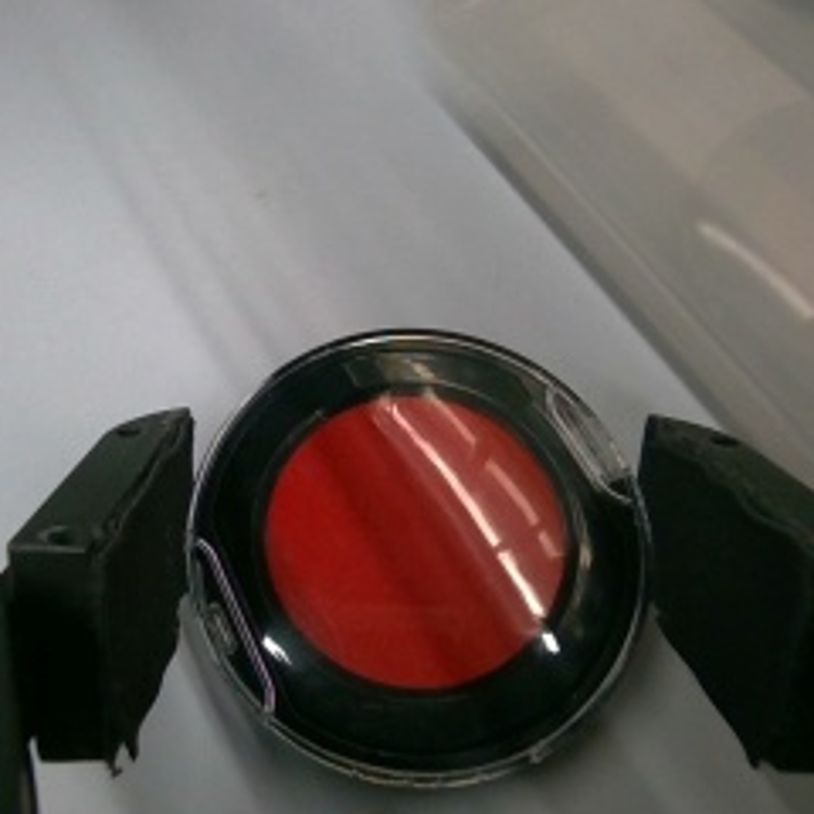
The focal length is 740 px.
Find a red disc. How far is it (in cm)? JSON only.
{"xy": [415, 544], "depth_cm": 8.6}
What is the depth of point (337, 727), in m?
0.080
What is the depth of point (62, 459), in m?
0.118
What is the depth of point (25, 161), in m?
0.145
